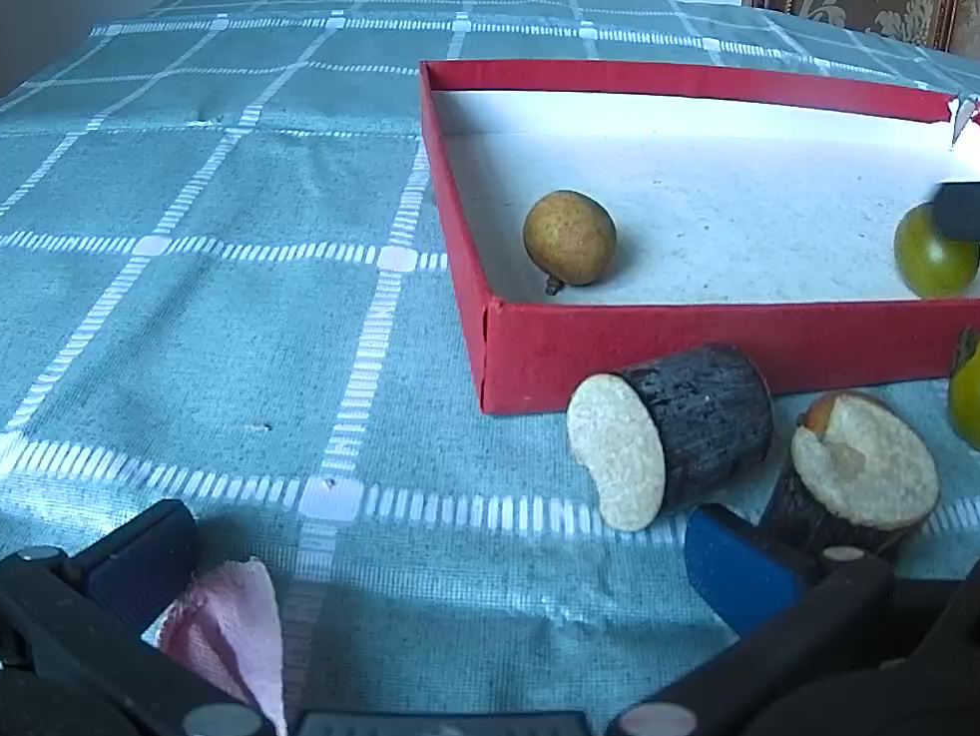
The depth of the green fruit seen at (937, 267) is 21 centimeters.
Comparing how far the pink cloth seen at (222, 627) and the small brown round fruit seen at (571, 239) are from the camera, the farther is the small brown round fruit.
Side to side, the width of the small brown round fruit seen at (571, 239) is about 3 centimeters.
